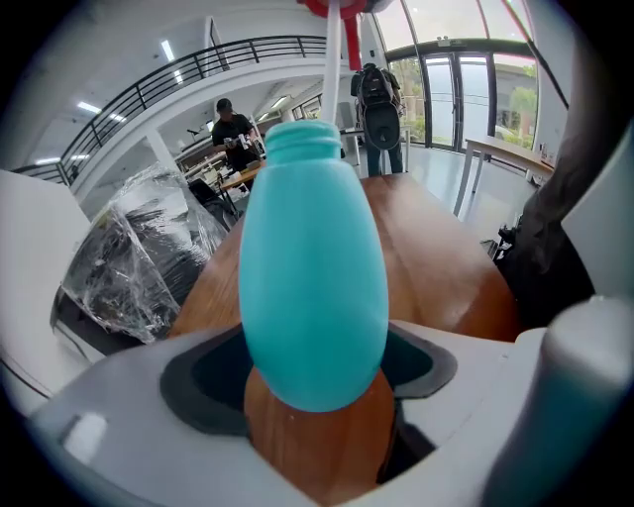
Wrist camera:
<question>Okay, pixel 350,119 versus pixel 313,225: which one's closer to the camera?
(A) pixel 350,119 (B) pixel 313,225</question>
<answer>(B)</answer>
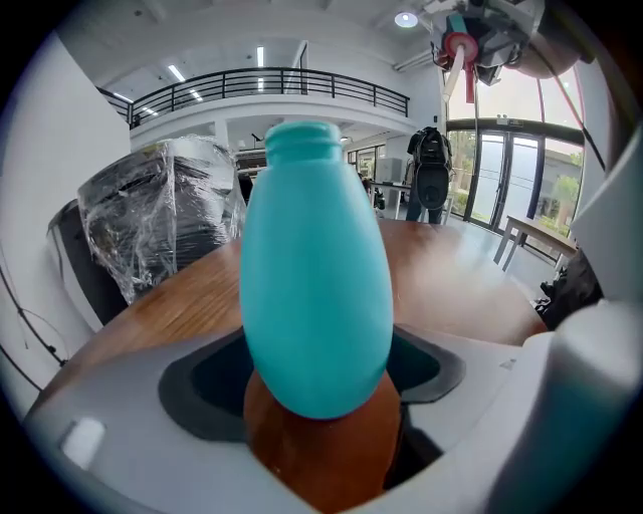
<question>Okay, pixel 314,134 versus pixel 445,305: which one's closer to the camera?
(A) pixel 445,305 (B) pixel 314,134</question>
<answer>(B)</answer>
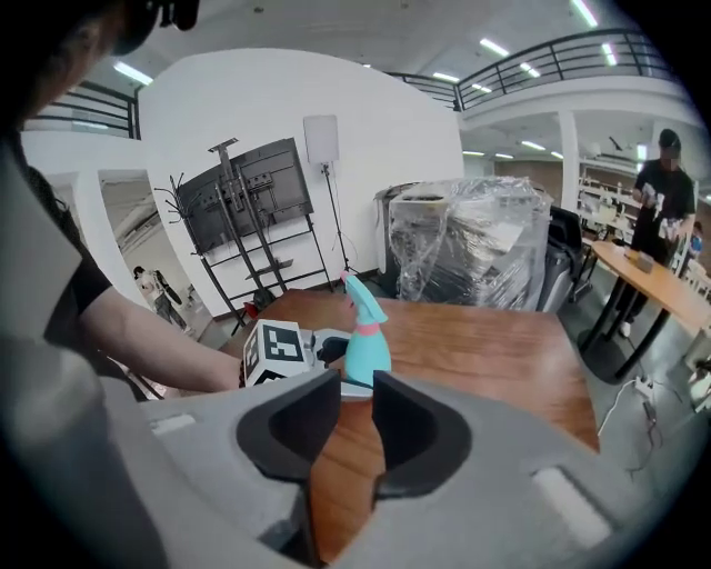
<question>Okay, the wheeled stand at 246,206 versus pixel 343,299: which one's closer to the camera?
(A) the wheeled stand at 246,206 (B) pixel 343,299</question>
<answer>(B)</answer>
